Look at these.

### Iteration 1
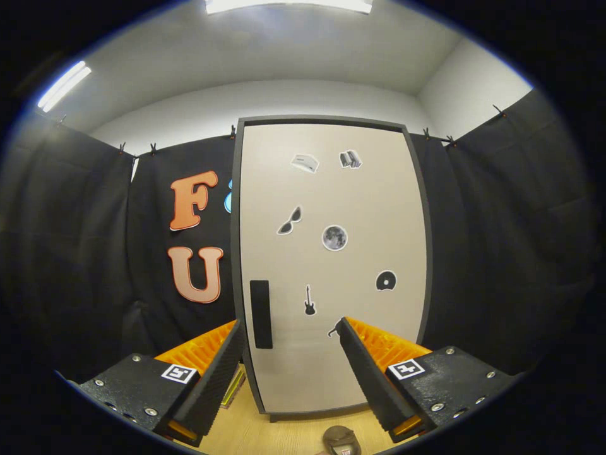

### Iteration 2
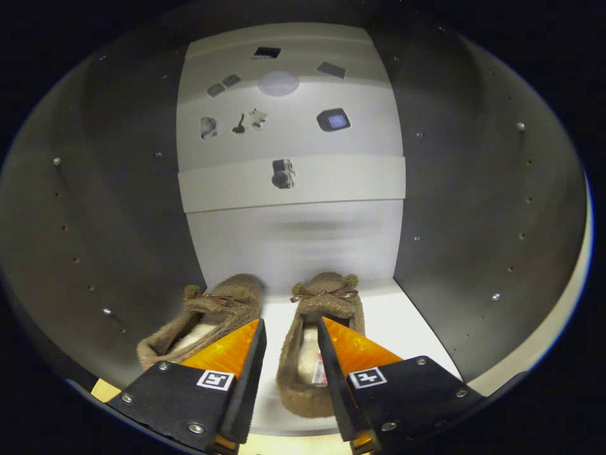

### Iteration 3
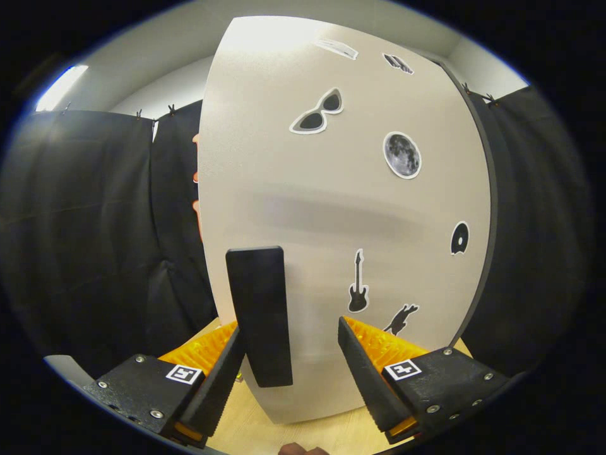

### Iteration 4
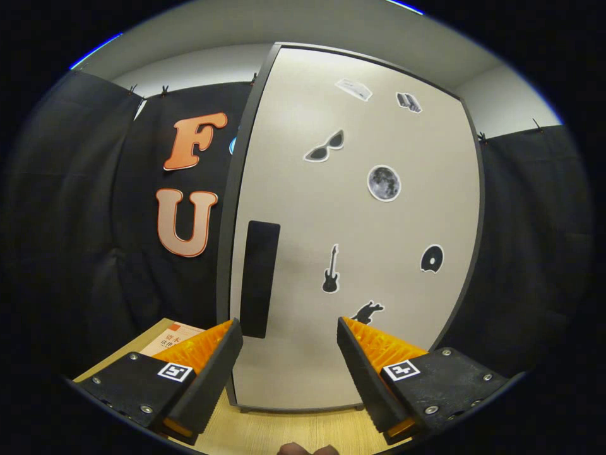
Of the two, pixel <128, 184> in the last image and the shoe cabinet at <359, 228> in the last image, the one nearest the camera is the shoe cabinet at <359, 228> in the last image.
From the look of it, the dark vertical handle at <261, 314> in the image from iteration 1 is 32cm from the camera.
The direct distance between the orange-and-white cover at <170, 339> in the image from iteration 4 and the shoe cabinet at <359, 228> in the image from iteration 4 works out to 71cm.
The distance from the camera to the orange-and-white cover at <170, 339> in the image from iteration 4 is 49cm.
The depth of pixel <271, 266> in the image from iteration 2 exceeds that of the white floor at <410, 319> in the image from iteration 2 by 9cm.
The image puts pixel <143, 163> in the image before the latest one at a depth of 107cm.
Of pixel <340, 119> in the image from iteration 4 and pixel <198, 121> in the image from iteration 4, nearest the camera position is pixel <340, 119> in the image from iteration 4.
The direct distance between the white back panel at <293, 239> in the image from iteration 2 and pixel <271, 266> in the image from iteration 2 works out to 6cm.
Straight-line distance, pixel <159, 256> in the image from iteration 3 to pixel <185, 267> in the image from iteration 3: 23cm.
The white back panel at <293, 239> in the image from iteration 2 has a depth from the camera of 30cm.
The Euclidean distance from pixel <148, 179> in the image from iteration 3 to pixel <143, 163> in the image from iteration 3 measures 16cm.
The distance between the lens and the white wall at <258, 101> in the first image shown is 133cm.
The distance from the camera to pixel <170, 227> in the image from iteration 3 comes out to 107cm.
